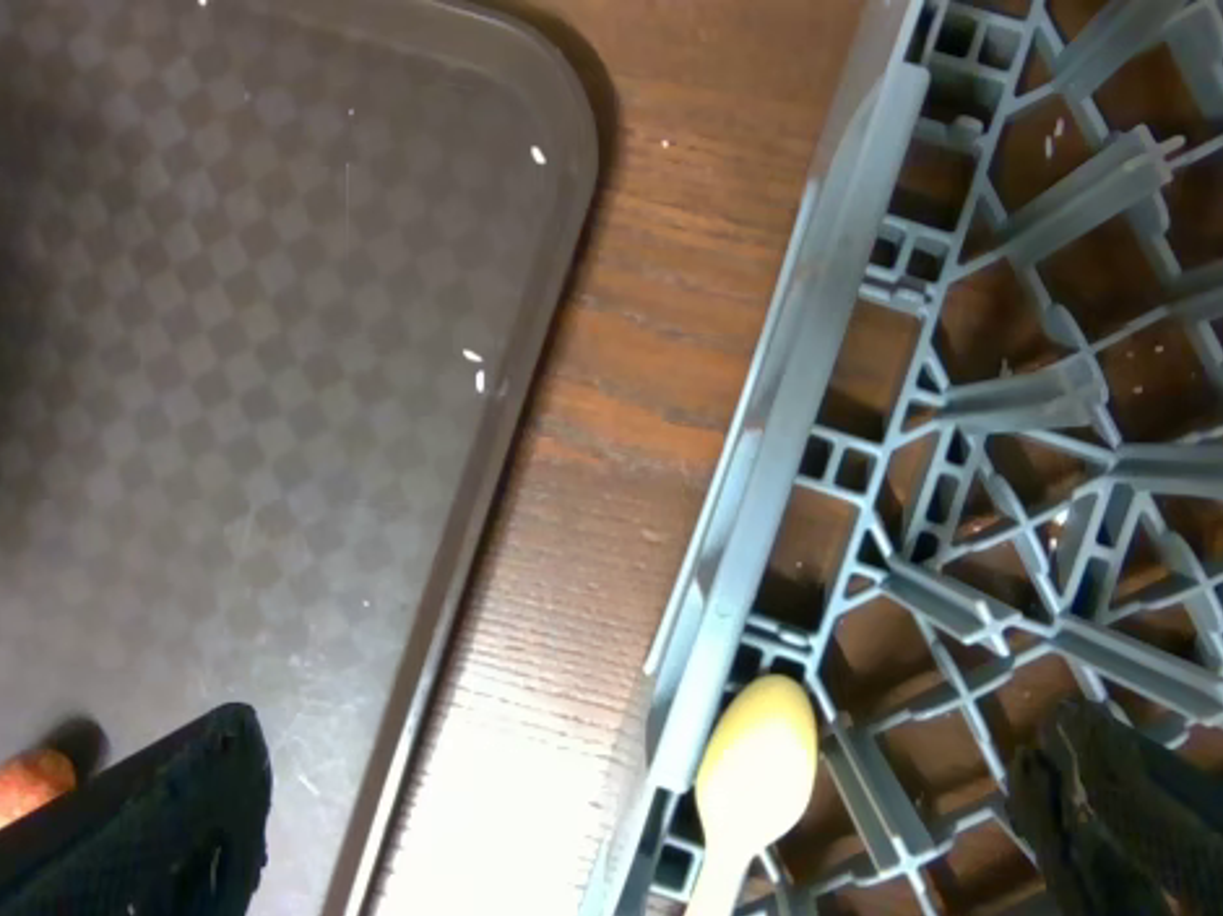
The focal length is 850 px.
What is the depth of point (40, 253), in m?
0.287
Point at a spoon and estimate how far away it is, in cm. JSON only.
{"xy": [758, 763], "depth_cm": 24.2}
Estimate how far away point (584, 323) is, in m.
0.277
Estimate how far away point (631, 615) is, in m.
0.277
